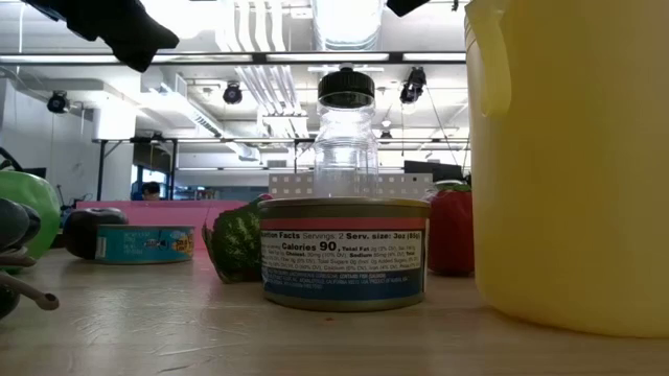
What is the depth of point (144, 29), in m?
0.325
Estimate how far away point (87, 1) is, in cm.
30.1
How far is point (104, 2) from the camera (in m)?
0.317
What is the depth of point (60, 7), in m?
0.313
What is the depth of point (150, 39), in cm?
32.7
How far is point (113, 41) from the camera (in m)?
0.343
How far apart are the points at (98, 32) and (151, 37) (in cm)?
4.6
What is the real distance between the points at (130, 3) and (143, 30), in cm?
2.6
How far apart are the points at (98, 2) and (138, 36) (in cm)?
4.1
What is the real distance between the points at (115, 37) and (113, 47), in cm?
3.0
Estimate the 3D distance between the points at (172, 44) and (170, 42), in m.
0.003
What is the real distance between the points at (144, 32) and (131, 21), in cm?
1.5
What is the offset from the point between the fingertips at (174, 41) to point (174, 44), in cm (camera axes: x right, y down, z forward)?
0.0, 0.3, 0.1
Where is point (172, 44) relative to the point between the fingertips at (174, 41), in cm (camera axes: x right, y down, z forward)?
0.0, 0.4, -0.3
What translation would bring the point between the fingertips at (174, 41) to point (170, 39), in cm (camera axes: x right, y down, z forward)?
-0.1, 0.0, -0.5
